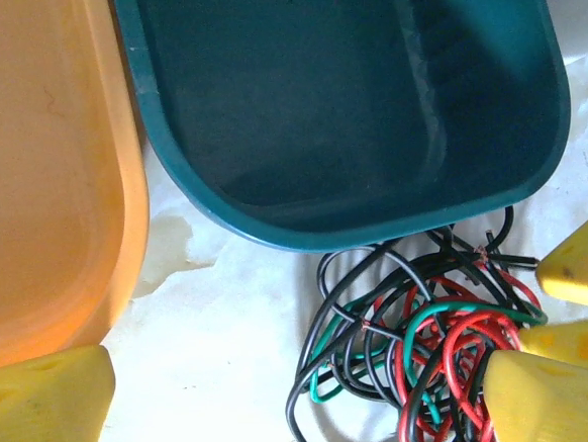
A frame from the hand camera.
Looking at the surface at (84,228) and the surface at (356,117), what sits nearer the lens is the surface at (84,228).
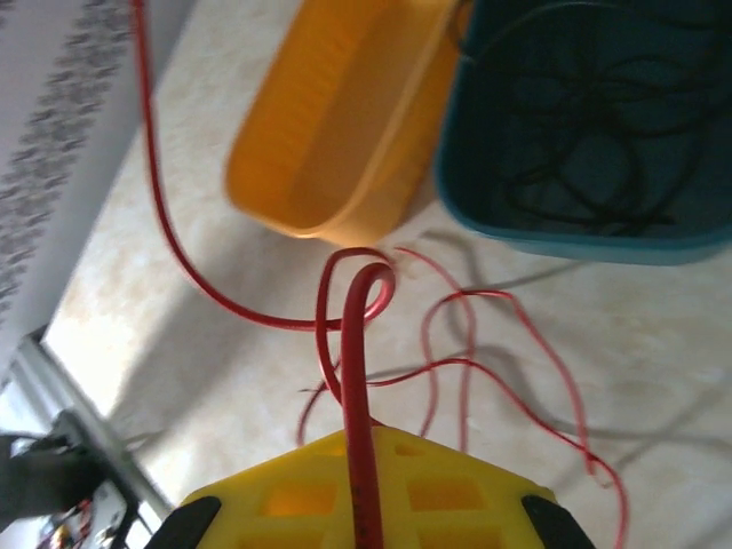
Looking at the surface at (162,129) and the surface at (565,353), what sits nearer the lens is the surface at (565,353).
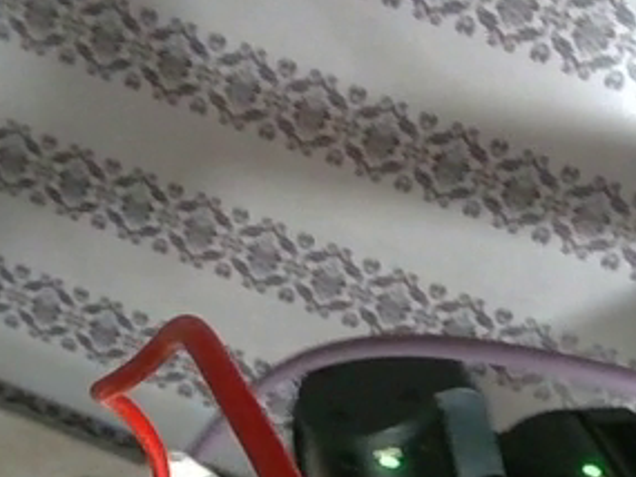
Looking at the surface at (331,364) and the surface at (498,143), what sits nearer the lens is the surface at (331,364).
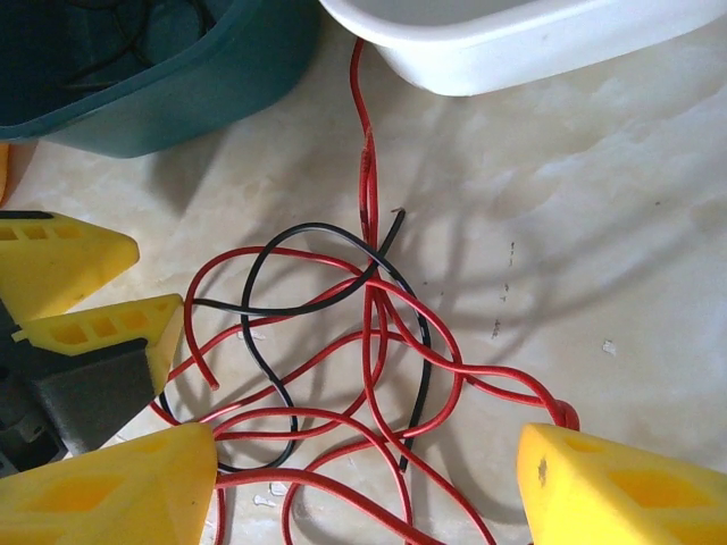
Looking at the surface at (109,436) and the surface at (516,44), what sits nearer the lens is the surface at (516,44).
